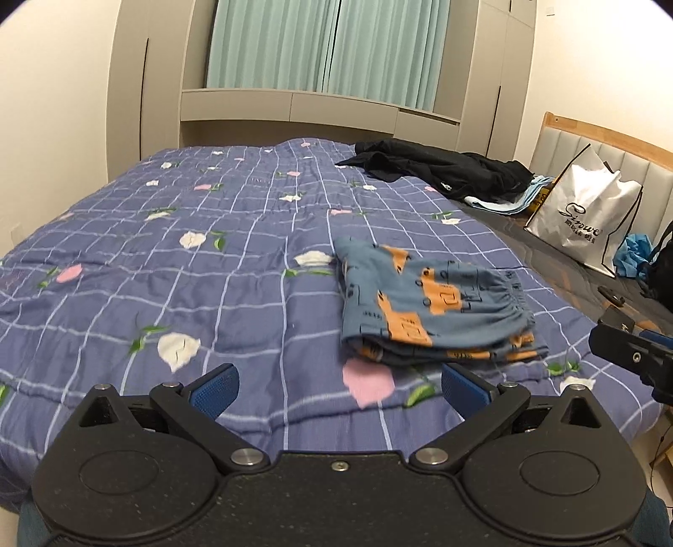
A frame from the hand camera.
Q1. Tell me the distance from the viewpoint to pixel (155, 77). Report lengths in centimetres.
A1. Approximately 133.7 centimetres

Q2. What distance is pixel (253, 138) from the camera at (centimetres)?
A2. Approximately 180.1 centimetres

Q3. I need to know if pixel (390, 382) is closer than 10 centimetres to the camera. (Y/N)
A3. N

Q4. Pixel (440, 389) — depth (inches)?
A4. Approximately 9.0 inches

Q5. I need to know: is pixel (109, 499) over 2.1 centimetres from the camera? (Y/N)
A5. Y

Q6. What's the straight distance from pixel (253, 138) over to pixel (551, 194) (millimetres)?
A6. Approximately 1722 millimetres

